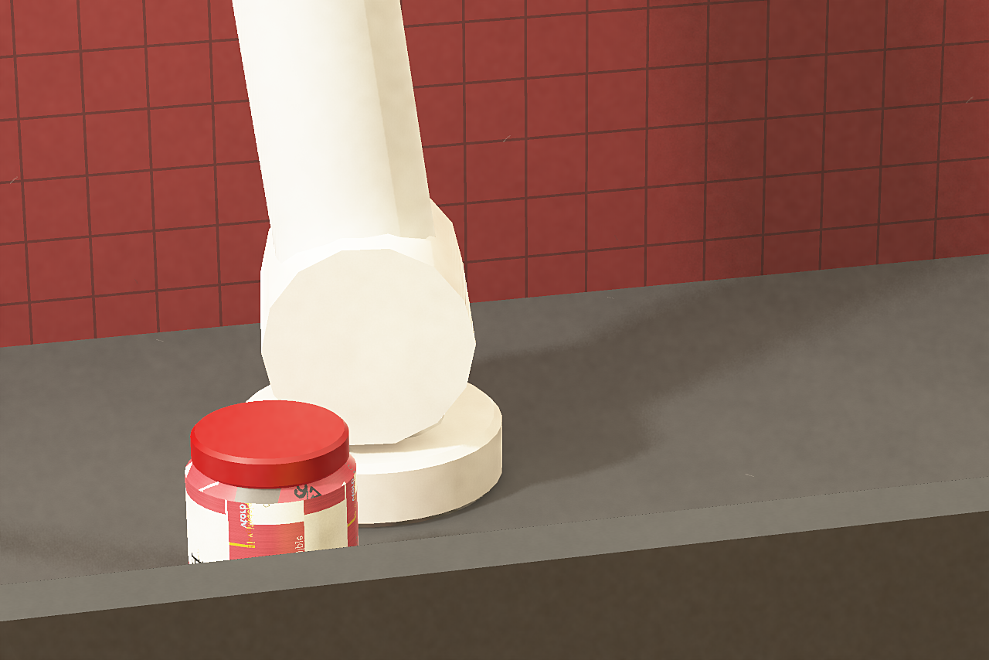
> What's nearer the camera in this picture, point x=366, y=238 or point x=730, y=314?
A: point x=730, y=314 B: point x=366, y=238
B
> Let me know whether point x=100, y=541 is farther from the camera than 0.8 meters.
A: No B: Yes
B
> From the camera, how far is point x=552, y=336?
A: 3.66 meters B: 1.98 meters
B
> please estimate depth for point x=474, y=443
A: 3.59 meters B: 1.75 meters
B
> Give me the range from the camera to point x=375, y=144.
A: 0.86 meters B: 1.70 meters C: 0.44 meters
B
